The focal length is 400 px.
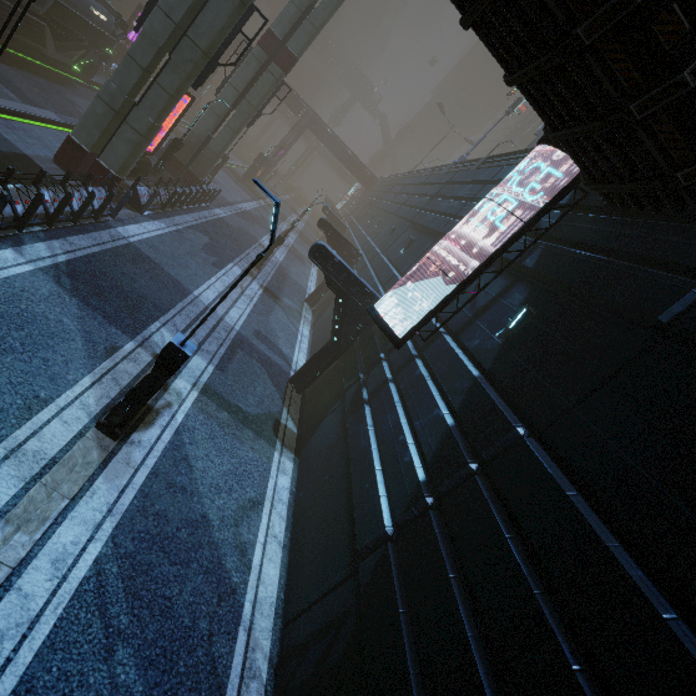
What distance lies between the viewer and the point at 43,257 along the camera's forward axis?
9997mm

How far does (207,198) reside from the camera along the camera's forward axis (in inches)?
995

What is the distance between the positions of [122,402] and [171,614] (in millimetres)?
3703

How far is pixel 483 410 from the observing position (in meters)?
7.26

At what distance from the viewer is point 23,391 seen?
7089 millimetres

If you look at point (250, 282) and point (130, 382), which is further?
point (250, 282)

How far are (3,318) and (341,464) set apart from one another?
317 inches

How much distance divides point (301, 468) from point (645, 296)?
9211 mm

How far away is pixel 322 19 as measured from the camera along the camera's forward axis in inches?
844

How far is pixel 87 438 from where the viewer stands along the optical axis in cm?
742

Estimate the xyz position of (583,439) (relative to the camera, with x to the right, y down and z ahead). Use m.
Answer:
(3.22, 1.25, 5.69)

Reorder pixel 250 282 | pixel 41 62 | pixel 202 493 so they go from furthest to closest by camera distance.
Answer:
pixel 41 62, pixel 250 282, pixel 202 493

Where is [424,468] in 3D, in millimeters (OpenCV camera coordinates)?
(1431, 2249, 7689)

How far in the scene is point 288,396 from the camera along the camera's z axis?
15063mm

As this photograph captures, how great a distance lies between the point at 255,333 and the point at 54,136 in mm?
11564

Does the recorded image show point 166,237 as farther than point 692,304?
Yes

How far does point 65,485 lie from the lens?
6517mm

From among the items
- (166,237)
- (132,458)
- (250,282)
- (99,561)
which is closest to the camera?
(99,561)

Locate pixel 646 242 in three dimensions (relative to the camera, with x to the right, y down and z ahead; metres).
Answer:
(5.12, -1.83, 7.01)

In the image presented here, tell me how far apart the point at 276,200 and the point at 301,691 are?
25.5ft

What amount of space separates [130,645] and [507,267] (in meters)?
10.4

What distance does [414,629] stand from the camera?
5619 millimetres

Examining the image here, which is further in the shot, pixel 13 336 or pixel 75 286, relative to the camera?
pixel 75 286
